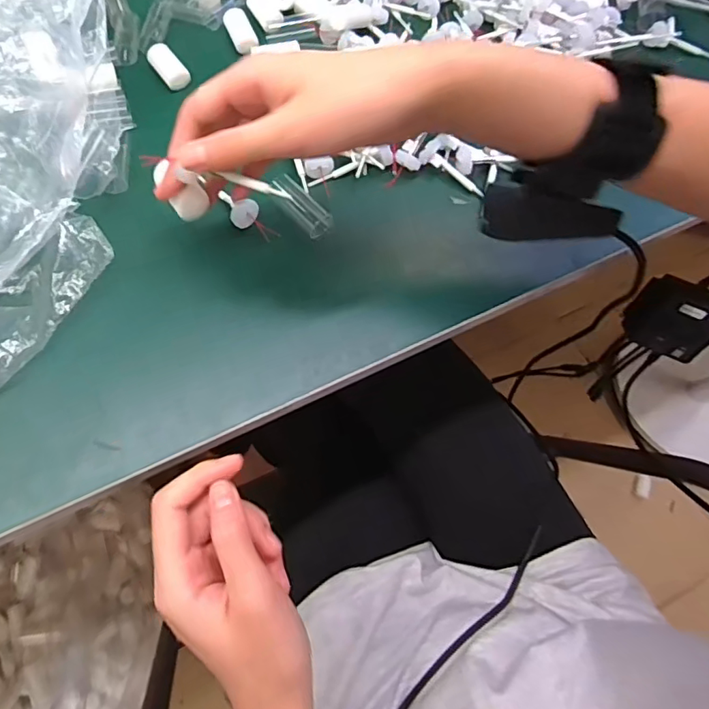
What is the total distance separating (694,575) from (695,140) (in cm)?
100.2

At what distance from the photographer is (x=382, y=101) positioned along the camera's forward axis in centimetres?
21.8

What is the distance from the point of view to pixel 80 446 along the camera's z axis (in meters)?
0.29

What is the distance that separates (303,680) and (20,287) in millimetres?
273

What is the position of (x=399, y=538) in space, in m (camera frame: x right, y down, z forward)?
(0.034, 0.161, 0.524)

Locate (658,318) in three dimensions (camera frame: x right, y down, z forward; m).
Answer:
(0.346, -0.053, 0.659)

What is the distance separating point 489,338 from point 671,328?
0.67 meters

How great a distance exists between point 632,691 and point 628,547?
824 millimetres

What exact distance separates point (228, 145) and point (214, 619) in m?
0.22

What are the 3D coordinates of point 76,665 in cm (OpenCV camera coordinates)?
(-33.2, 35.5, 63.3)

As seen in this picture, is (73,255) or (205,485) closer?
(205,485)

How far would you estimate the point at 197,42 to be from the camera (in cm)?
40.0

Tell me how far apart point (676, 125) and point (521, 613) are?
366 mm

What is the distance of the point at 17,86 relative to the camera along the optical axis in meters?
0.25

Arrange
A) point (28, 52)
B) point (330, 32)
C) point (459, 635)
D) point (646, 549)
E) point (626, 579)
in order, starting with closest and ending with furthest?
1. point (28, 52)
2. point (330, 32)
3. point (459, 635)
4. point (626, 579)
5. point (646, 549)

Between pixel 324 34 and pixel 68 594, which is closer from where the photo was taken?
pixel 324 34

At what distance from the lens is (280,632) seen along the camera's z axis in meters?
0.26

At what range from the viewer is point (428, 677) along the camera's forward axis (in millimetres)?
450

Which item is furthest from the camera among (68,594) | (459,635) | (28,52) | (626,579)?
(68,594)

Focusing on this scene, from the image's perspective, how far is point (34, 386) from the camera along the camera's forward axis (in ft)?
0.97

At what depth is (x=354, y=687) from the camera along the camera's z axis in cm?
44.8

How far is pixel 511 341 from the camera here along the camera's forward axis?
1301 mm

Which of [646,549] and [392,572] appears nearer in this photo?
[392,572]
